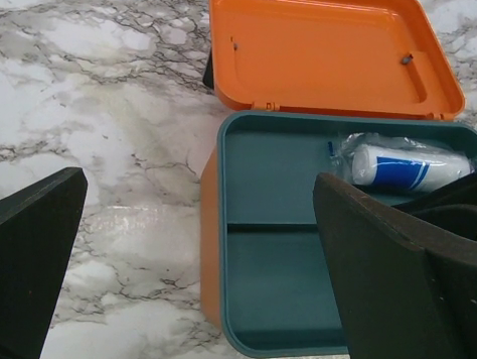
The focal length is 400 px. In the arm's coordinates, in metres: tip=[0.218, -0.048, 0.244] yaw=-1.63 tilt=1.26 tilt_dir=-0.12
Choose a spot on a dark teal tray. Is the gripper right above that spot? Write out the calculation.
Dark teal tray: at (280, 312)
Going straight down, the gripper lands at: (161, 247)
Offset right in the picture ~ 0.075 m
Offset up in the picture ~ -0.052 m
Picture right, in the arm's axes = (cos(yaw), sin(yaw)) = (cos(-1.63), sin(-1.63)) = (-0.059, -0.998)
Picture up, in the arm's axes = (-sin(yaw), cos(yaw)) = (0.998, -0.059)
Move = offset right * picture right + offset up * picture up = 0.075 * (-0.059, -0.998) + (-0.052) * (0.998, -0.059) = (-0.056, -0.072) m
Target = tip + move = (0.218, -0.048) + (-0.056, -0.072) = (0.162, -0.120) m
Length of the move = sqrt((-0.056)**2 + (-0.072)**2) = 0.091 m
Lined up (within 0.02 m)? 0.091 >= 0.02, so no
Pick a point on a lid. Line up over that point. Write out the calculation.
Lid: at (311, 44)
Going straight down, the gripper lands at: (161, 247)
Offset right in the picture ~ 0.129 m
Offset up in the picture ~ 0.177 m
Picture right, in the arm's axes = (cos(yaw), sin(yaw)) = (cos(-1.63), sin(-1.63)) = (-0.059, -0.998)
Picture up, in the arm's axes = (-sin(yaw), cos(yaw)) = (0.998, -0.059)
Move = offset right * picture right + offset up * picture up = 0.129 * (-0.059, -0.998) + 0.177 * (0.998, -0.059) = (0.169, -0.139) m
Target = tip + move = (0.218, -0.048) + (0.169, -0.139) = (0.387, -0.187) m
Length of the move = sqrt(0.169**2 + (-0.139)**2) = 0.219 m
Lined up to begin with (within 0.02 m)? 0.219 >= 0.02, so no
